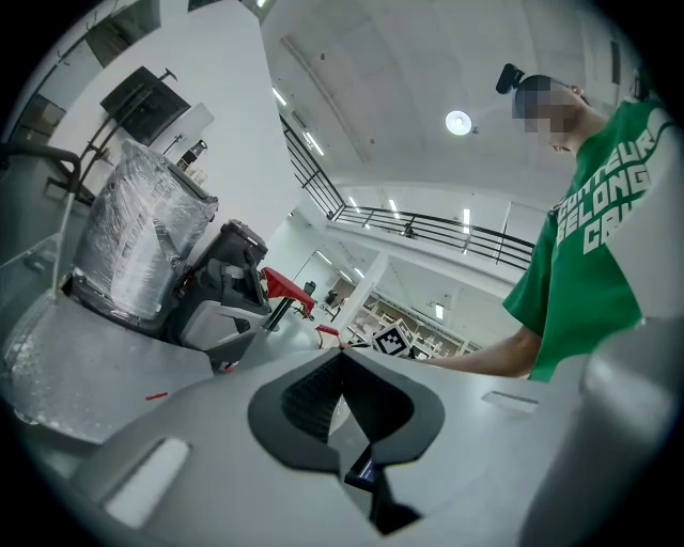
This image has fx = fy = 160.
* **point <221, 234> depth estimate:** 1.45 m
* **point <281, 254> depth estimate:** 5.64 m
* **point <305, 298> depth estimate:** 2.29 m
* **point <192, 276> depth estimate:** 1.37 m
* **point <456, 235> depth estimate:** 2.99 m
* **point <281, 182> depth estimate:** 2.27 m
